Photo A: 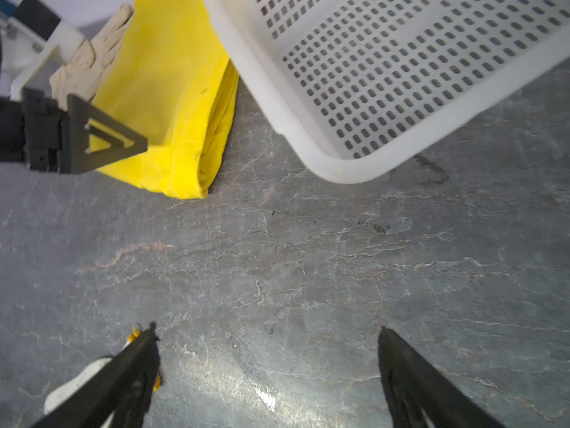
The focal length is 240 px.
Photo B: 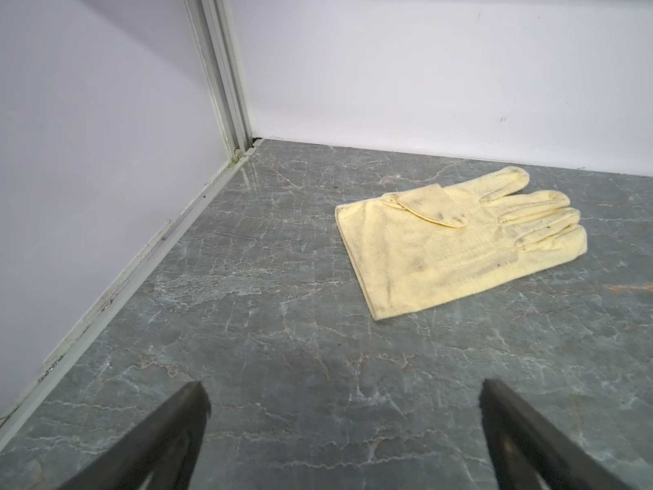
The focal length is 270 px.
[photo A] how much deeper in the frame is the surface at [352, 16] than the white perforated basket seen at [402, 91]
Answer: That's about 3.9 cm.
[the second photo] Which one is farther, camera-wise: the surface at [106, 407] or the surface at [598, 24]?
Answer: My answer is the surface at [598, 24].
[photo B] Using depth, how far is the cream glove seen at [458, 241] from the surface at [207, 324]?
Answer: About 23.8 cm apart.
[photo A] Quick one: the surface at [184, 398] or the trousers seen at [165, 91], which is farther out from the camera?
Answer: The trousers seen at [165, 91] is the more distant one.
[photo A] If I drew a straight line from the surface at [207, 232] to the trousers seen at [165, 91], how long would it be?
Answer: roughly 18.0 cm
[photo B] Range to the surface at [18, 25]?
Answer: The camera is 21.4 cm from the surface at [18, 25].
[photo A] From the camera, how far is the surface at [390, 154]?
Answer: The depth is 14.5 cm.
